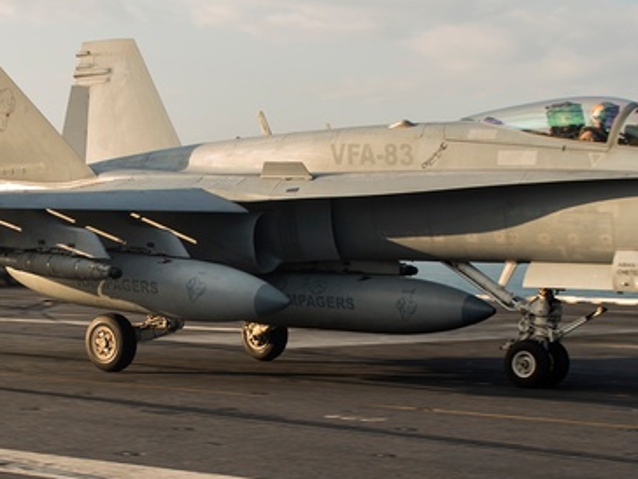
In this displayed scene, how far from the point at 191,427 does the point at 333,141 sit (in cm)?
613

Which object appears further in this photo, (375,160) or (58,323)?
(58,323)

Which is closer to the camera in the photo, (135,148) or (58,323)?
(135,148)

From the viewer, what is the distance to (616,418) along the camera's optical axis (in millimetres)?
12836

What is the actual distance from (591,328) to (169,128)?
9.90 meters

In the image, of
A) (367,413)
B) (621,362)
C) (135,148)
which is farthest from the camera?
(135,148)

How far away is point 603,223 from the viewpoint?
14.8 metres

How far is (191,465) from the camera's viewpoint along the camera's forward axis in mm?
9898

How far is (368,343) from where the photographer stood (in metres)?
23.5

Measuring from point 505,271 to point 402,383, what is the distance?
185cm

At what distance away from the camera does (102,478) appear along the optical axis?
931 cm

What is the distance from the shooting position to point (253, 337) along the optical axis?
62.8 feet

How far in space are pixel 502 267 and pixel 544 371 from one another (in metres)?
1.78

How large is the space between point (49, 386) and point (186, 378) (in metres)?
1.90

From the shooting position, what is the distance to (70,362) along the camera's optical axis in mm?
19101

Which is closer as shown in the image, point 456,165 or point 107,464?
point 107,464

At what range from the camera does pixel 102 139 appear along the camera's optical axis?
23514 mm

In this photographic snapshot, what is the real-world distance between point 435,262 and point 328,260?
1353mm

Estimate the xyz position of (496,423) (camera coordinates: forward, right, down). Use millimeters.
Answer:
(12394, 1648, 1705)

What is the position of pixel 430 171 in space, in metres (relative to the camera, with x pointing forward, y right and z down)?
(16.15, 1.35, -0.83)

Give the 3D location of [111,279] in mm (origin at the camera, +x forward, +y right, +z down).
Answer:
(16903, -2630, 511)

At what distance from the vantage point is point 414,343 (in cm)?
2379

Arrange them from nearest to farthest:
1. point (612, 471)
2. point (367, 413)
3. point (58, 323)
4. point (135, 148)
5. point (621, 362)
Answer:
point (612, 471) < point (367, 413) < point (621, 362) < point (135, 148) < point (58, 323)
